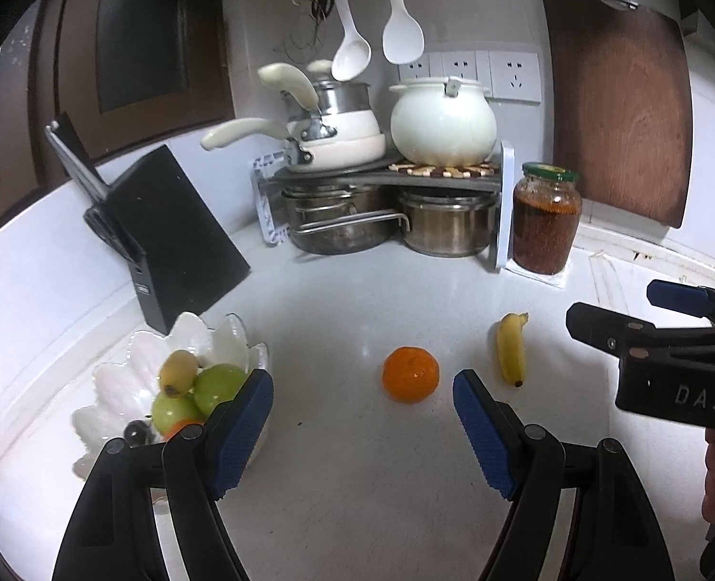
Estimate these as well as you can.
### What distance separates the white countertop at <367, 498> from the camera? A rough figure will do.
16 cm

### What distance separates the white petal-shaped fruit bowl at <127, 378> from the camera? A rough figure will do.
22 cm

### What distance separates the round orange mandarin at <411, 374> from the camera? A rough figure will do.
21 cm

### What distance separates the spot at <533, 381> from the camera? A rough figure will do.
22 cm

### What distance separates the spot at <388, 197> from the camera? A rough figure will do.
44 cm

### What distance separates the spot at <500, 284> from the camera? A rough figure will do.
35 cm

